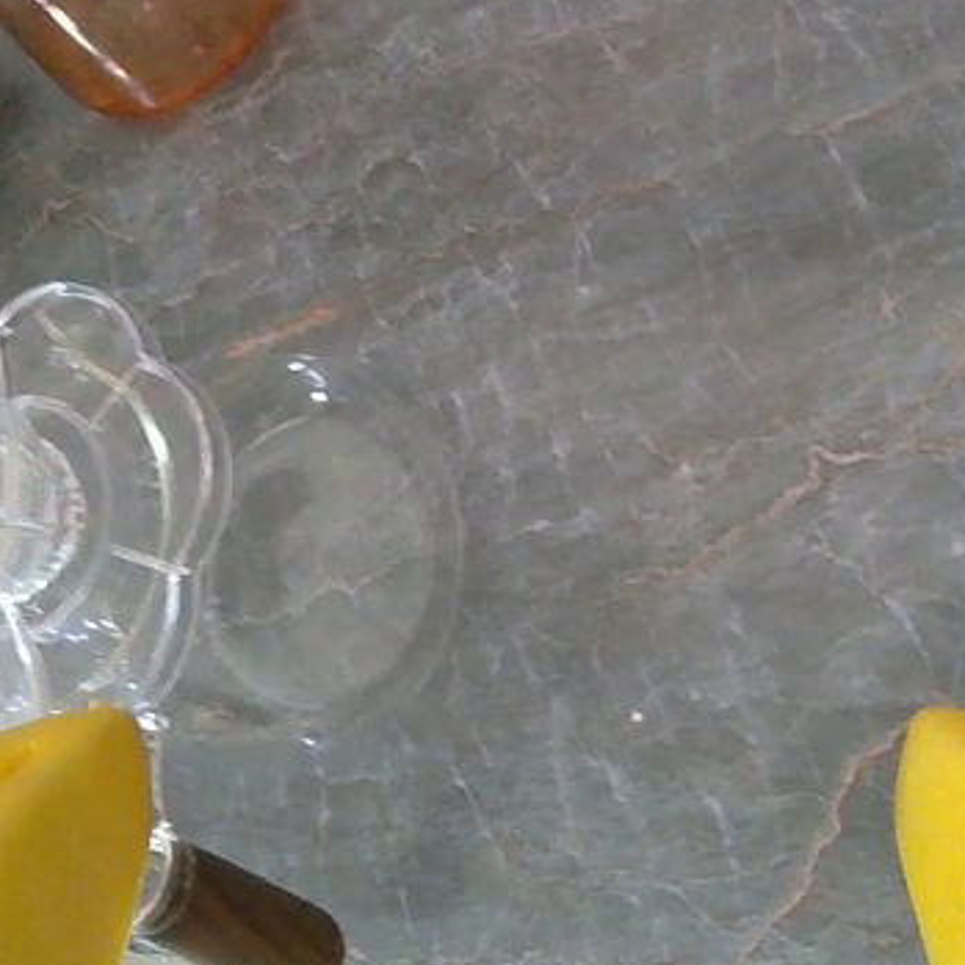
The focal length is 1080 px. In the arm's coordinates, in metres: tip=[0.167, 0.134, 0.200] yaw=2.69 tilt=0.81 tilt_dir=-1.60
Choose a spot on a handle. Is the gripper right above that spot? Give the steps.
Handle: at (222, 919)
Going straight down, the gripper lands at: (835, 688)
Offset right in the picture: about -0.118 m
Offset up in the picture: about -0.046 m
Picture right, in the arm's axes = (cos(yaw), sin(yaw)) = (cos(2.69), sin(2.69)) = (-0.900, 0.436)
Picture up, in the arm's axes = (-sin(yaw), cos(yaw)) = (-0.436, -0.900)
Move = offset right * picture right + offset up * picture up = -0.118 * (-0.900, 0.436) + (-0.046) * (-0.436, -0.900) = (0.126, -0.010) m
New position = tip + move = (0.167, 0.134) + (0.126, -0.010) = (0.293, 0.124) m
Length of the move = sqrt(0.126^2 + (-0.010)^2) = 0.126 m
Lined up (within 0.02 m)? 0.126 >= 0.02, so no
